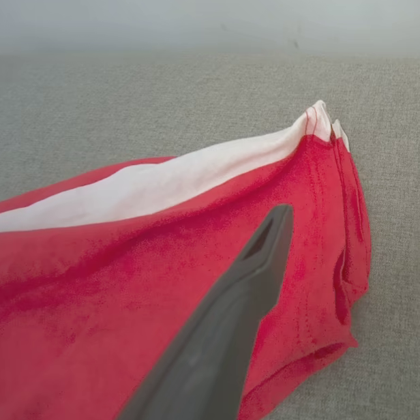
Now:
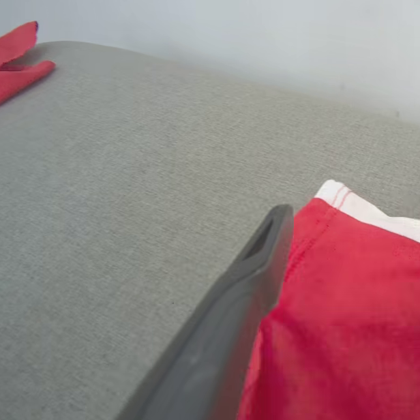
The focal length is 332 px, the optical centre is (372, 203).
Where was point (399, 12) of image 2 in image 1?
out of view
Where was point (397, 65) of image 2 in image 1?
out of view
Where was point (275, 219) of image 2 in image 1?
on the gripper
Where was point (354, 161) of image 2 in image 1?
[200, 137]
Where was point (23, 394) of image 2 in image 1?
out of view
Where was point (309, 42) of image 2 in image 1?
out of view
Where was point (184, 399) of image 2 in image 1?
on the gripper
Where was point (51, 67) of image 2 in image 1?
out of view
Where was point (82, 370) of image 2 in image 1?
out of view
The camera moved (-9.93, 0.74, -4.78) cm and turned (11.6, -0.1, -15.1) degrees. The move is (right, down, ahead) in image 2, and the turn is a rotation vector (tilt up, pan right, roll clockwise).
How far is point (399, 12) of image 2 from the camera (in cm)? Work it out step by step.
Same point in image 1: out of view, so can't triangulate
Depth ≈ 41.6 cm
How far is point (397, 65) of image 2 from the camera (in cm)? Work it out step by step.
Same point in image 1: out of view, so can't triangulate
Depth ≈ 46.7 cm
